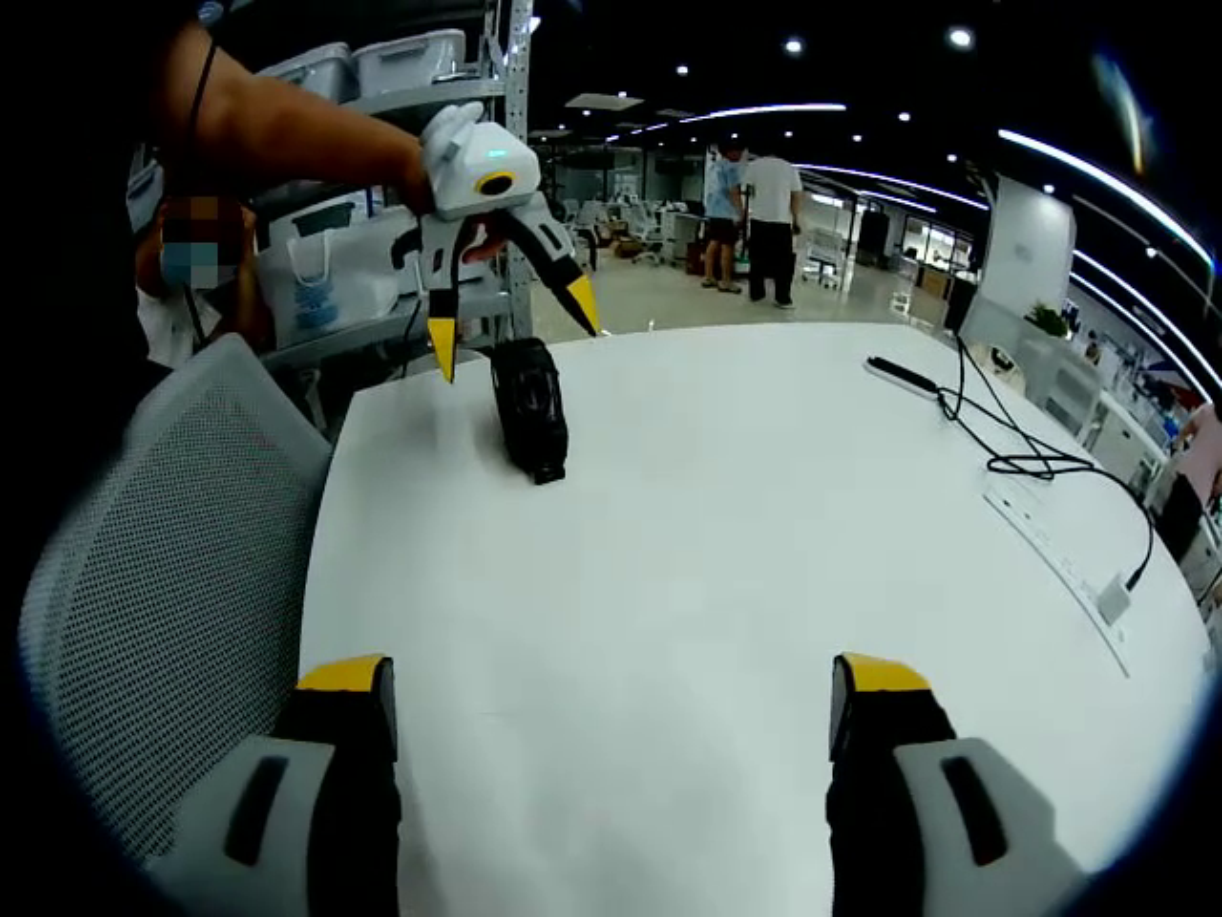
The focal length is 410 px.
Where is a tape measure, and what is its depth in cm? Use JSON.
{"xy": [529, 405], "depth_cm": 28.3}
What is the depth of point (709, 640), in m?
0.200
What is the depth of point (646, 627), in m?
0.207
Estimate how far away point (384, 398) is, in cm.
40.9
